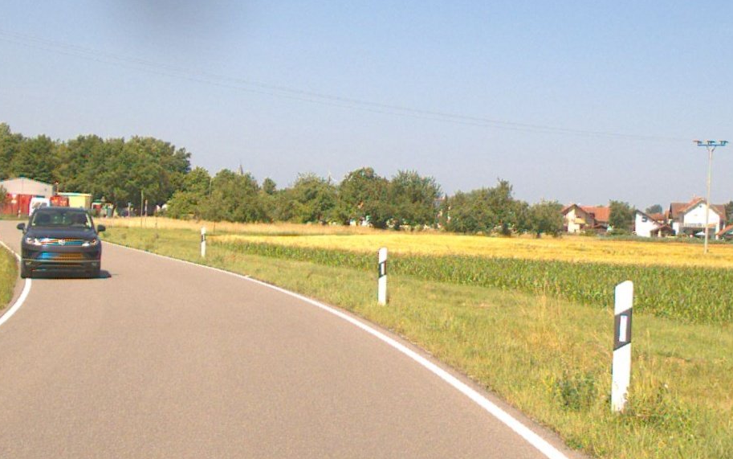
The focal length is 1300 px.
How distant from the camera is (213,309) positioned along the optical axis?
22.5 m

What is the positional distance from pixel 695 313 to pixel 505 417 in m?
23.7

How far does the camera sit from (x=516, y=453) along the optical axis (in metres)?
8.78

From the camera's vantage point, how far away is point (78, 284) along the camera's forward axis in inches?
1169

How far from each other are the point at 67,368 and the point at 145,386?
2.00 meters

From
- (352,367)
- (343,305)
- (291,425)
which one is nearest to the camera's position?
(291,425)

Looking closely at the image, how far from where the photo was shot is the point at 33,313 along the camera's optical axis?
21660mm

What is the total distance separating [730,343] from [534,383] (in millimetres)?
14770

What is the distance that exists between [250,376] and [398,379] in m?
1.51

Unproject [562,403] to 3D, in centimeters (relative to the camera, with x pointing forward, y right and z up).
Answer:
(1004, 152, -129)

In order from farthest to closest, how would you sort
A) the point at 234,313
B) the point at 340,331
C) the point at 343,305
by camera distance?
the point at 343,305 > the point at 234,313 > the point at 340,331

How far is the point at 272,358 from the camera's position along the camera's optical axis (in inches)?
576

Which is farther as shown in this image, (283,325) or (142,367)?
(283,325)

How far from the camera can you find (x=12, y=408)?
10719mm

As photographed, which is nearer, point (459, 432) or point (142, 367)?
point (459, 432)

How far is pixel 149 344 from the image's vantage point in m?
16.3

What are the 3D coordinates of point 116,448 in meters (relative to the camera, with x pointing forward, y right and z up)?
(8.79, -1.68, -1.40)

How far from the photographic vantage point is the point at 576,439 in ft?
28.7

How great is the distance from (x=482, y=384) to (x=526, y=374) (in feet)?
2.00

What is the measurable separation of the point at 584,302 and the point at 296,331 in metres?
20.6

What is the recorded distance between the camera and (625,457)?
26.3 ft

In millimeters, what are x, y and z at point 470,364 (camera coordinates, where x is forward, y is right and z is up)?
(13898, 1113, -1378)
